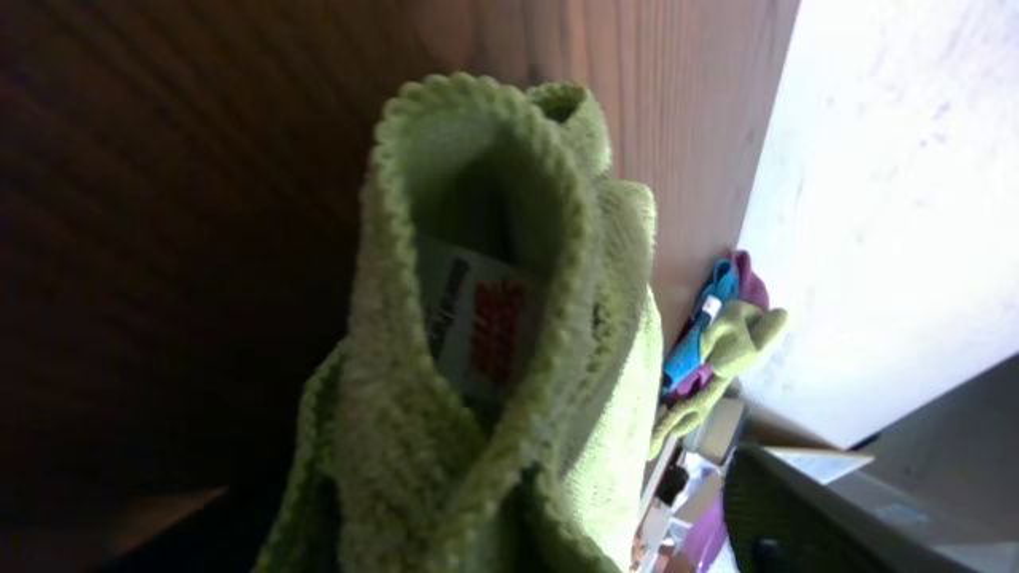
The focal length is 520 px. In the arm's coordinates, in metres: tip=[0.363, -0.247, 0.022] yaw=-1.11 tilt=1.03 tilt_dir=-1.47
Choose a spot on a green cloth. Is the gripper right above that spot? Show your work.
Green cloth: at (507, 498)
Spot straight below the gripper: (375, 388)
Gap right in the picture ≈ -0.018 m (measured in the arm's xy plane; from this camera angle, the point appears right of the landing spot)
Gap up in the picture ≈ 0.034 m (measured in the arm's xy plane; from this camera angle, the point appears below the landing spot)
Picture right, in the arm's axes = (cos(yaw), sin(yaw)) = (cos(-1.11), sin(-1.11)) = (0.445, -0.896)
Picture up, in the arm's axes = (-sin(yaw), cos(yaw)) = (0.896, 0.445)
Move = gap right · picture right + gap up · picture up = -0.018 · (0.445, -0.896) + 0.034 · (0.896, 0.445) = (0.022, 0.031) m
Target = tip + move = (0.363, -0.247) + (0.022, 0.031) = (0.385, -0.216) m
Distance to move = √(0.022² + 0.031²) = 0.038 m
Lined up (within 0.02 m)? 0.038 ≥ 0.02, so no
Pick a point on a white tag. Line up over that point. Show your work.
White tag: at (480, 293)
Spot straight below the gripper: (375, 388)
Gap right in the picture ≈ 0.002 m
Gap up in the picture ≈ 0.040 m
Picture right, in the arm's axes = (cos(yaw), sin(yaw)) = (cos(-1.11), sin(-1.11)) = (0.445, -0.896)
Picture up, in the arm's axes = (-sin(yaw), cos(yaw)) = (0.896, 0.445)
Move = gap right · picture right + gap up · picture up = 0.002 · (0.445, -0.896) + 0.040 · (0.896, 0.445) = (0.037, 0.016) m
Target = tip + move = (0.363, -0.247) + (0.037, 0.016) = (0.400, -0.231) m
Distance to move = √(0.037² + 0.016²) = 0.040 m
Already lined up (within 0.02 m)? 0.040 ≥ 0.02, so no
